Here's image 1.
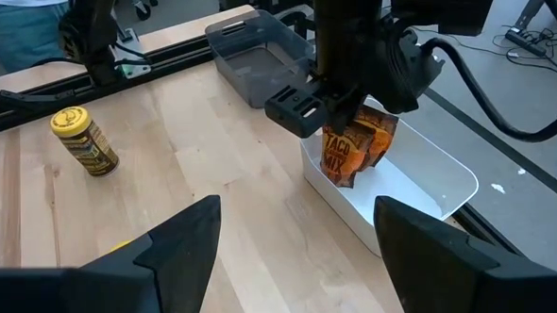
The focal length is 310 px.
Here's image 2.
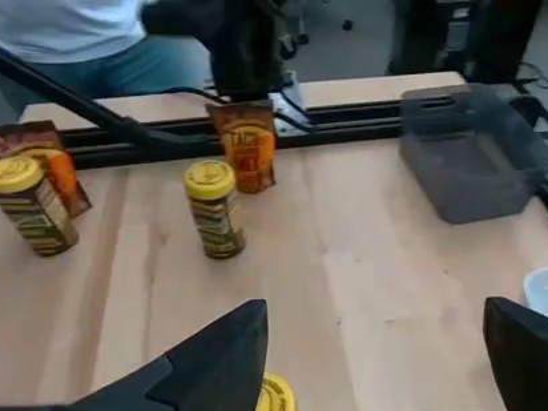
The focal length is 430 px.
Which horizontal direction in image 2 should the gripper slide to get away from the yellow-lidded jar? right
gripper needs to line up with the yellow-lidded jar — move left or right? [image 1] left
